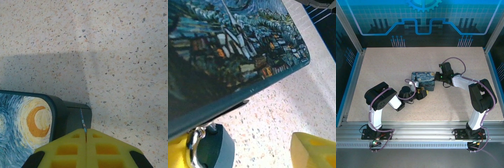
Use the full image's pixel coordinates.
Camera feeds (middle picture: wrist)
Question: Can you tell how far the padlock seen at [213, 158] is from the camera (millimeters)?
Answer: 82 millimeters

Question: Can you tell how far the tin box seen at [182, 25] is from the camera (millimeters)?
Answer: 50 millimeters

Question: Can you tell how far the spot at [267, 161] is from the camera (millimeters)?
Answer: 170 millimeters

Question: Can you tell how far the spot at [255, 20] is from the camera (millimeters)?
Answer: 85 millimeters

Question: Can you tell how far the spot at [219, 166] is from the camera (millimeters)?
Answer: 83 millimeters

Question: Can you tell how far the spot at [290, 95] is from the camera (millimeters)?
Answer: 256 millimeters

